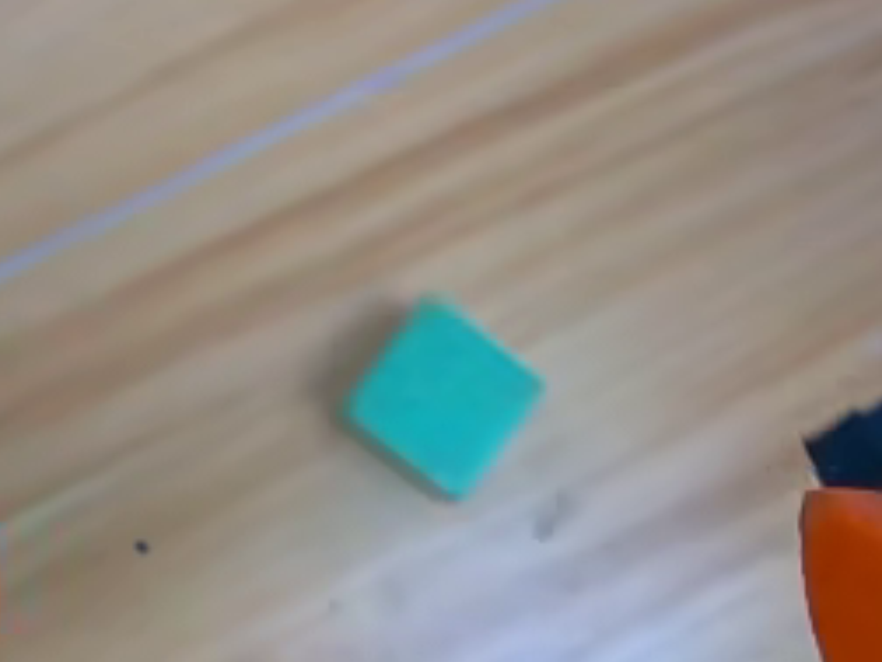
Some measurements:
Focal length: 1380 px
Teleop here, how wide is the teal-green cube so I can set the jaws? -> 39mm.
Along the viewing direction, how far away is the teal-green cube? -> 365mm.
